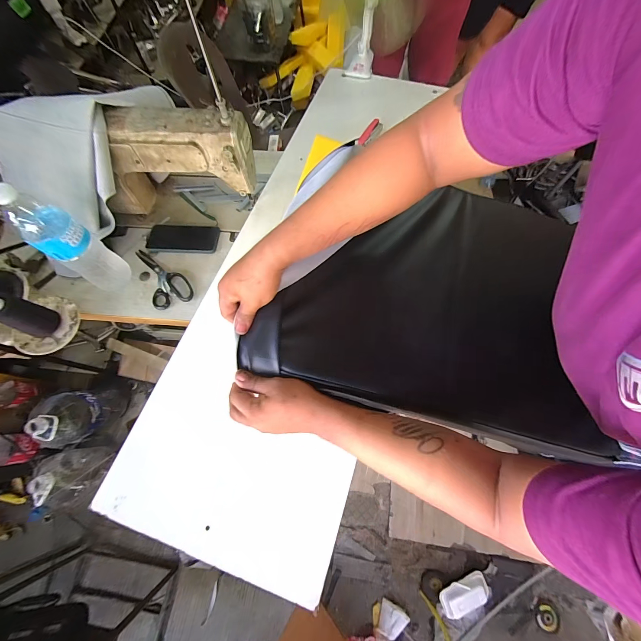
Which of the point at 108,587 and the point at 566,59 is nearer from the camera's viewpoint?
the point at 566,59

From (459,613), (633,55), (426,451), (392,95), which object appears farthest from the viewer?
(459,613)

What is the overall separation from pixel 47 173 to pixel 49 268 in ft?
0.703

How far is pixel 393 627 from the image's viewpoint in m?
1.067

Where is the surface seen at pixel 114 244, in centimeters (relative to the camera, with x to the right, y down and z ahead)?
(-49.5, -18.1, 67.9)

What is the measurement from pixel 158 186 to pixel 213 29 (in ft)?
6.577

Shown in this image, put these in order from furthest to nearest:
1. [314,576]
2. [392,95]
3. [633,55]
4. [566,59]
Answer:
1. [392,95]
2. [314,576]
3. [566,59]
4. [633,55]

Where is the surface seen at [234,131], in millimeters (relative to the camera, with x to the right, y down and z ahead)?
(-159, -350, 522)

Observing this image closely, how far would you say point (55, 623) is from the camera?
26.52 inches

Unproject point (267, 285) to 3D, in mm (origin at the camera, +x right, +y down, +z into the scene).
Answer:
(-72, -48, 389)

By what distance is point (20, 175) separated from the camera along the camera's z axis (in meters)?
0.600

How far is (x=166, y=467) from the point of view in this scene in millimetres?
505

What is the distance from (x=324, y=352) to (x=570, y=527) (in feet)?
1.018

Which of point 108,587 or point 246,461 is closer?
point 246,461

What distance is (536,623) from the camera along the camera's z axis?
109.3 cm

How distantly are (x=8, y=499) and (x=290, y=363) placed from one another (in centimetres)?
168.8

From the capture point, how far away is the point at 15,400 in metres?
1.088

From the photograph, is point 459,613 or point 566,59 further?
point 459,613

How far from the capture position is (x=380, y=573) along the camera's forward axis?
1.136 meters

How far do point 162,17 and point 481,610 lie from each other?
121.98 inches

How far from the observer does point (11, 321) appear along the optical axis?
1.633ft

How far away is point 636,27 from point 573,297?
0.829 feet

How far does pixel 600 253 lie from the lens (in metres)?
0.261
